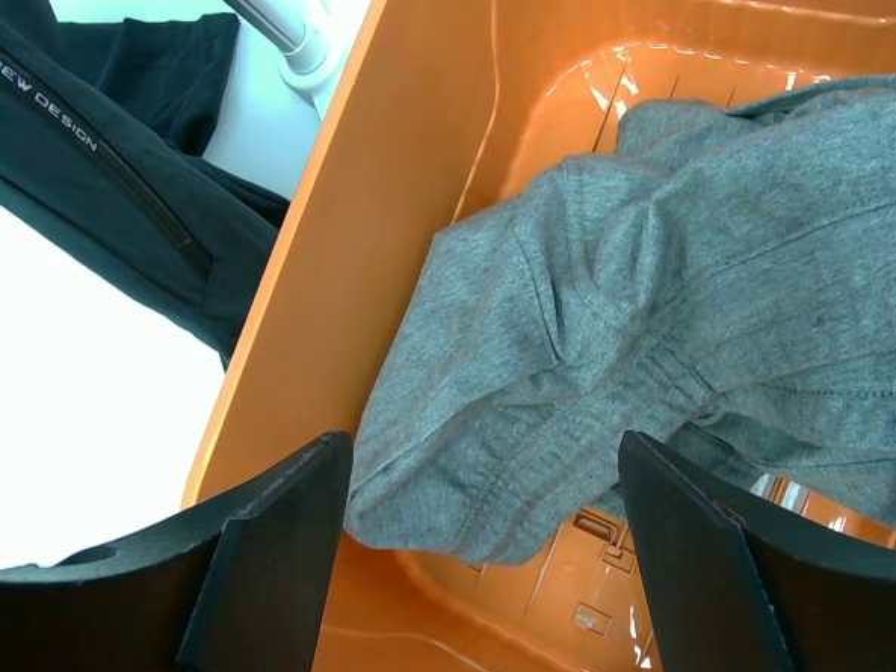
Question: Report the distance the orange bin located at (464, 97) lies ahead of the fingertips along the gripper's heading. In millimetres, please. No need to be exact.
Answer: 216 mm

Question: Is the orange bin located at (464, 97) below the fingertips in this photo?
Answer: no

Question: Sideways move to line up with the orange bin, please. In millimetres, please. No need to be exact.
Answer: left 10 mm

